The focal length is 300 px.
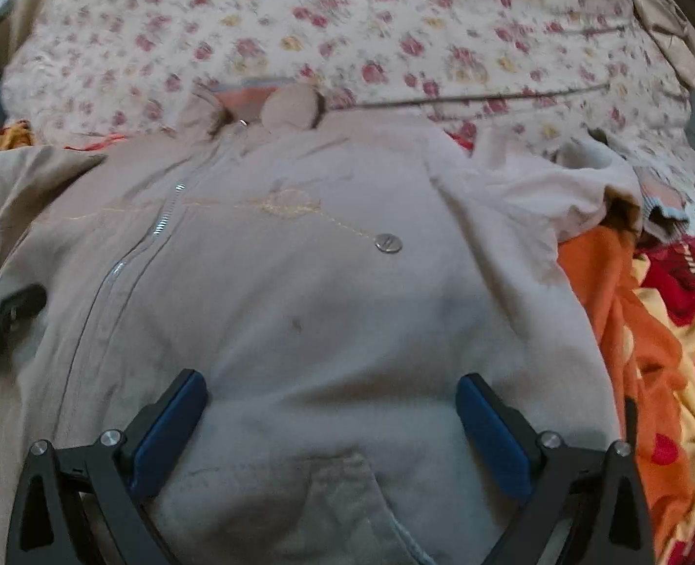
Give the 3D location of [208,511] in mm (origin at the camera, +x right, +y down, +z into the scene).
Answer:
(-42, 71, 65)

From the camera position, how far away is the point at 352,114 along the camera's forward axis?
0.264 metres

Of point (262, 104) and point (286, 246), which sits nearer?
point (286, 246)

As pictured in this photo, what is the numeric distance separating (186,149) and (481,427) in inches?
12.14

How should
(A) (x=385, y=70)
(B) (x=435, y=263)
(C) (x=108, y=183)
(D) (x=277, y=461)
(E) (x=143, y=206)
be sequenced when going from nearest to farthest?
(D) (x=277, y=461) → (B) (x=435, y=263) → (E) (x=143, y=206) → (C) (x=108, y=183) → (A) (x=385, y=70)

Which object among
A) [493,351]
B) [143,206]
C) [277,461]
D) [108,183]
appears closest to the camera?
[277,461]

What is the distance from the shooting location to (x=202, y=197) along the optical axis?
0.180m

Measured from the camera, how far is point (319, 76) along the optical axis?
0.912ft

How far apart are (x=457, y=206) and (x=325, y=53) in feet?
0.842

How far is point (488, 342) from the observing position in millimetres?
115

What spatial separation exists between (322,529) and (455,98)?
0.374 metres

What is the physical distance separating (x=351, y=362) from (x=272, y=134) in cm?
22.9

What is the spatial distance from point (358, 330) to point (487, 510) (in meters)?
0.087

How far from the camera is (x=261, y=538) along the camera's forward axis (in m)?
0.065

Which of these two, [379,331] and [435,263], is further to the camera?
[435,263]

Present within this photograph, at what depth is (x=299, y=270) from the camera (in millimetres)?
142

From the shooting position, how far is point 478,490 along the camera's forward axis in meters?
0.076

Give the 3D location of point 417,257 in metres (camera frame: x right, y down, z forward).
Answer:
(0.036, -0.013, 0.153)

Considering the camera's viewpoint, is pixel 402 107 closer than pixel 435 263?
No

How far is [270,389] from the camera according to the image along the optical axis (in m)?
0.101

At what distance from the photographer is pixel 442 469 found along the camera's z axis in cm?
8.3

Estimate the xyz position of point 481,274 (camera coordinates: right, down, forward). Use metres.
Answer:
(0.068, -0.004, 0.140)

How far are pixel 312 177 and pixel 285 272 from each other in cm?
9.0
